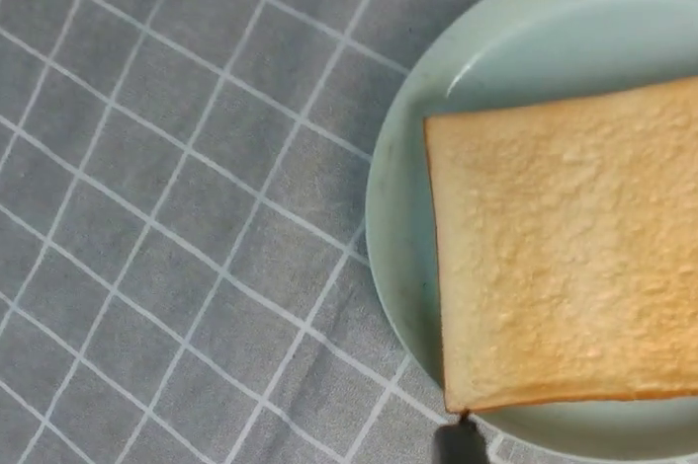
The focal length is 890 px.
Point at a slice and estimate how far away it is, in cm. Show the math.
Location: (610, 279)
Opposite edges: (579, 98), (621, 398)
Apparent size = √((621 - 579)² + (398 - 98)²) = 303 px
True size ≈ 10.6 cm
Depth = focal length × true size / apparent size = 890 × 10.6 / 303 = 31.1 cm
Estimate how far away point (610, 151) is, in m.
0.311
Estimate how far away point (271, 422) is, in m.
0.406
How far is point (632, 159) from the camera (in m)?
0.308
